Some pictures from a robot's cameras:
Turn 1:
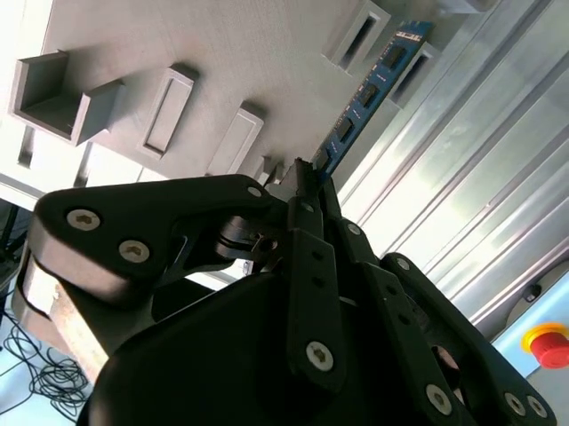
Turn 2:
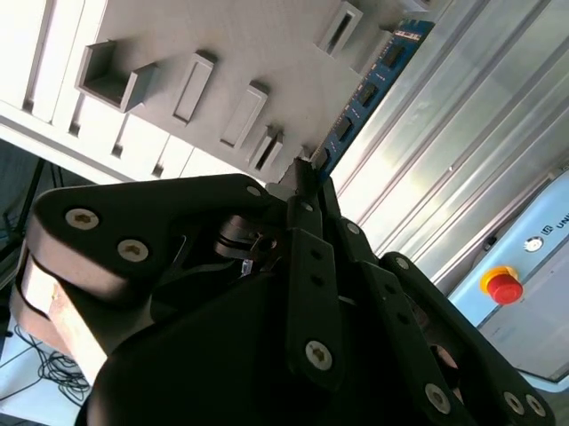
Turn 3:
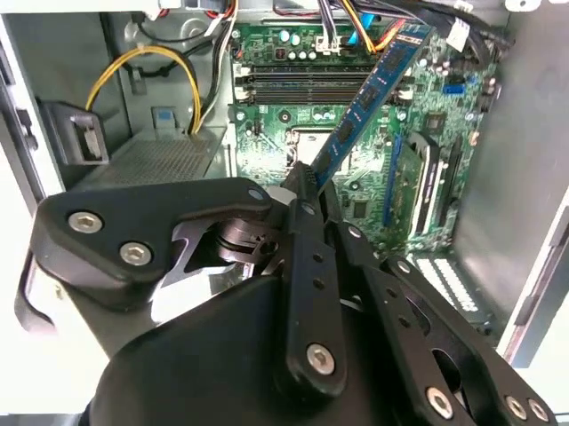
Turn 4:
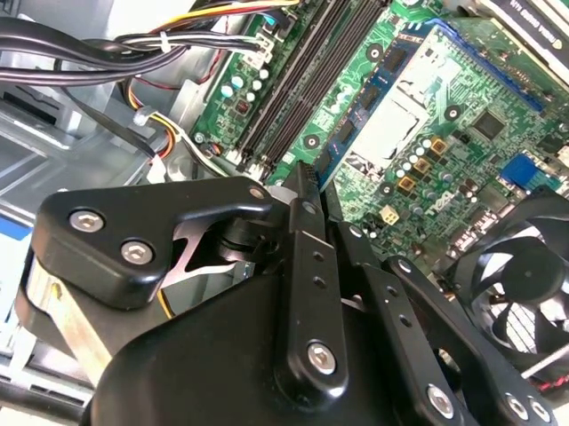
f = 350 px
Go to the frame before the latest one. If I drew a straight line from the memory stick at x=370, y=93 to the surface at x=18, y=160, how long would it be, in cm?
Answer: approximately 19.6 cm
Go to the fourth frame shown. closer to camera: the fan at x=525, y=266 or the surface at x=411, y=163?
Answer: the fan at x=525, y=266
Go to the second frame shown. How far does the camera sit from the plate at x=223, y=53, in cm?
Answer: approximately 27.3 cm
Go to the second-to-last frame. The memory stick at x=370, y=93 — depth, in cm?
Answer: approximately 15.1 cm
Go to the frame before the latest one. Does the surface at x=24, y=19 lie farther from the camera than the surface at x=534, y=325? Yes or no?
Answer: no
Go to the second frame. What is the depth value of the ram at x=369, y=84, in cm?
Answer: approximately 14.9 cm
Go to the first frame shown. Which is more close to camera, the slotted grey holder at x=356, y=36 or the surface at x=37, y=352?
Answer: the slotted grey holder at x=356, y=36
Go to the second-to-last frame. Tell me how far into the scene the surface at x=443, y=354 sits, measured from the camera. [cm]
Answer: approximately 10.0 cm
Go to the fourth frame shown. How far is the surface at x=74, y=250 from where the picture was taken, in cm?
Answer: approximately 6.8 cm
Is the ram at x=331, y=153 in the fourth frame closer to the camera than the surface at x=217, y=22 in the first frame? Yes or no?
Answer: yes
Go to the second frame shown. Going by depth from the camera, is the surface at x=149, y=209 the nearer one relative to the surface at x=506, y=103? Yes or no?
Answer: yes
